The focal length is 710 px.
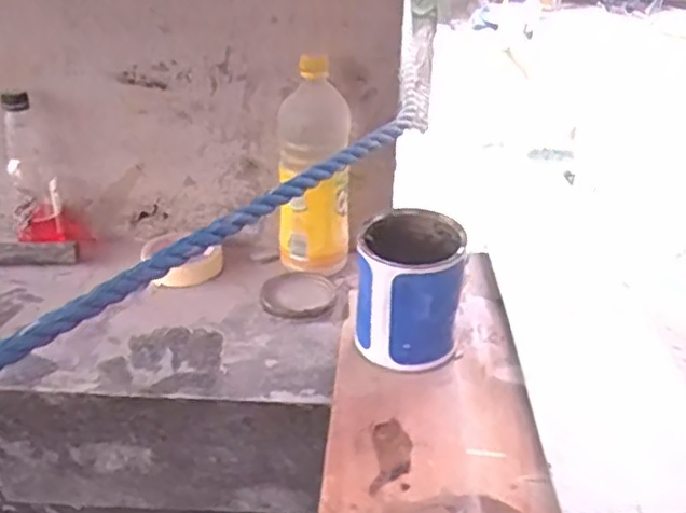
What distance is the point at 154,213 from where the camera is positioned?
926mm

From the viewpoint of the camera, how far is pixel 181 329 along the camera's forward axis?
2.499 feet

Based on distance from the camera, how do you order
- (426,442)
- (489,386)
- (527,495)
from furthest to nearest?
(489,386) > (426,442) > (527,495)

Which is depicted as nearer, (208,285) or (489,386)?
(489,386)

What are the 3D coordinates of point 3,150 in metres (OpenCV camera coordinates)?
(-0.411, -0.129, 0.856)

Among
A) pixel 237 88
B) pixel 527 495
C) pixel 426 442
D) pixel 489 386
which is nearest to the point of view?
pixel 527 495

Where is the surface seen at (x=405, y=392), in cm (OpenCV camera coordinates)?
(5.7, 12.6, 65.3)

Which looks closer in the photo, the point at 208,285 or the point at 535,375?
the point at 535,375

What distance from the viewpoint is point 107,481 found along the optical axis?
719mm

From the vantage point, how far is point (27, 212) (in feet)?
2.81

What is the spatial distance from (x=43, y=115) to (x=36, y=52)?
0.07 meters

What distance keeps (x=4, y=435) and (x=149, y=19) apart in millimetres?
469

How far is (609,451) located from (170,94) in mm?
610

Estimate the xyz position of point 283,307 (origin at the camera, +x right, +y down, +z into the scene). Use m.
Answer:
(-0.067, 0.057, 0.792)

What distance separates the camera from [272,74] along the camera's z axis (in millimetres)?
816

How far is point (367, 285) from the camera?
63.3cm

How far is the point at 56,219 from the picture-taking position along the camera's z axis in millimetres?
890

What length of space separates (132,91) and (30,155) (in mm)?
150

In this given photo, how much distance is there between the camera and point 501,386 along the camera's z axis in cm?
65.7

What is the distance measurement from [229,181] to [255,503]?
0.39 metres

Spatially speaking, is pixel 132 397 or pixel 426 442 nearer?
pixel 426 442

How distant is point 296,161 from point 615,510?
498 mm

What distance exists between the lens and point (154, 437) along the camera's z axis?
690mm
